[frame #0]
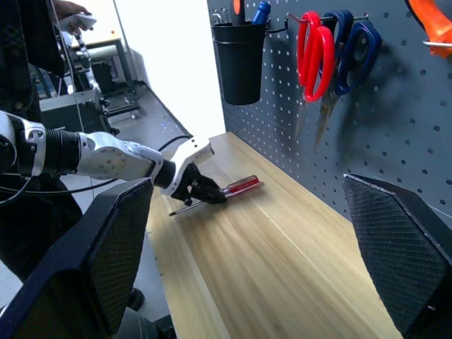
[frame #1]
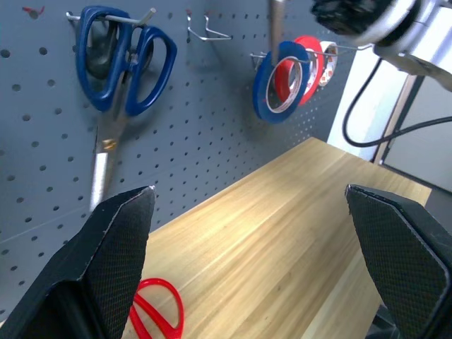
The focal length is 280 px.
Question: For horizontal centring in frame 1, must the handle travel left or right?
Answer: right

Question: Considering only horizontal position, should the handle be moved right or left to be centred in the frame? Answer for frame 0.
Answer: left

